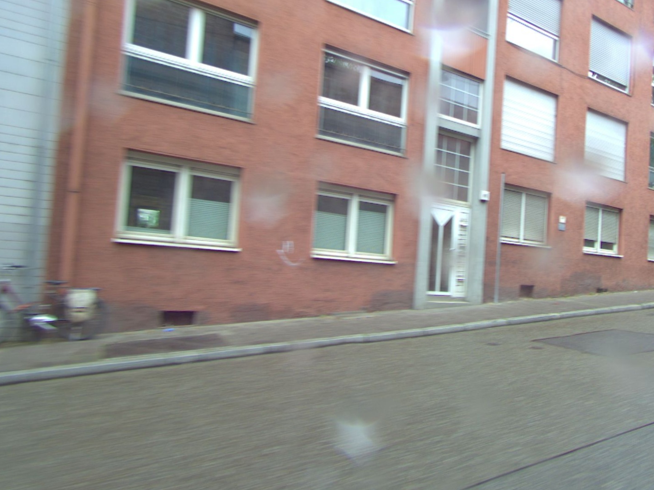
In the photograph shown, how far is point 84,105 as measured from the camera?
7.39 meters

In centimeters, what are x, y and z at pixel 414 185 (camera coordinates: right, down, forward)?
(201, -132, 1029)

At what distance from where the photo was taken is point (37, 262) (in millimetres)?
7079

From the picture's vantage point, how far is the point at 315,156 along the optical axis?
9162mm

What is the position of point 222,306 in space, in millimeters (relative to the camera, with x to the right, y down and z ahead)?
(-1875, 1069, 8355)

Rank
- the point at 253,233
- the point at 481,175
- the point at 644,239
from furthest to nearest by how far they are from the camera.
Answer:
1. the point at 644,239
2. the point at 481,175
3. the point at 253,233

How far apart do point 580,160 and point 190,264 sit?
1147 cm

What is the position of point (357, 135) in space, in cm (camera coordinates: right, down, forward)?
(66, -226, 970)

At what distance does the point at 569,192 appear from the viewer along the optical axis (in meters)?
12.9

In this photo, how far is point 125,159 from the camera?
7.79 metres

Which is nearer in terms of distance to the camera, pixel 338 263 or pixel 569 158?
pixel 338 263

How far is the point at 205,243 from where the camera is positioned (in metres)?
8.42

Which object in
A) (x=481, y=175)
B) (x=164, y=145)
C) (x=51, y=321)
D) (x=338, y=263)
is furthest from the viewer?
(x=481, y=175)

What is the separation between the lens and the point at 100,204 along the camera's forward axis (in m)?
7.47

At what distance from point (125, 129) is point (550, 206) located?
1080 cm

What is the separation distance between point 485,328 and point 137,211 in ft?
21.4

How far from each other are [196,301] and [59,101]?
368 cm

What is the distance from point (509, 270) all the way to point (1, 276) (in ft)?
35.0

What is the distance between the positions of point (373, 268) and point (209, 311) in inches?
139

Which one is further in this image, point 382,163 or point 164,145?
point 382,163

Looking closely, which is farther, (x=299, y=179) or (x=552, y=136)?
(x=552, y=136)

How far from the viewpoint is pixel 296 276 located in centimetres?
896

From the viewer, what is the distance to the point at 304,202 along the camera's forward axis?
9.03m
